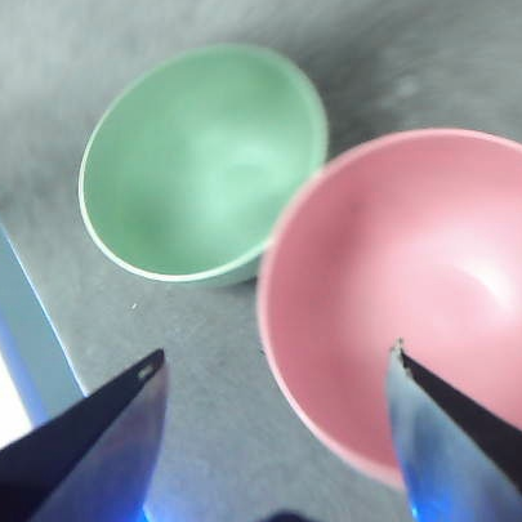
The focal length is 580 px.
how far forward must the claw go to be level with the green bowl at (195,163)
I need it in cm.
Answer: about 28.5 cm
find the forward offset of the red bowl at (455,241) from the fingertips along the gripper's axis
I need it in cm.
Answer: about 18.0 cm
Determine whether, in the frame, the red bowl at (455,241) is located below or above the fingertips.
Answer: above
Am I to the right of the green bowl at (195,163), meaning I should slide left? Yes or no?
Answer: yes
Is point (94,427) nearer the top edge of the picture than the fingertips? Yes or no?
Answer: no
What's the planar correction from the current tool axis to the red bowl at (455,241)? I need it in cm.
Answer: right 9.6 cm, then down 3.6 cm
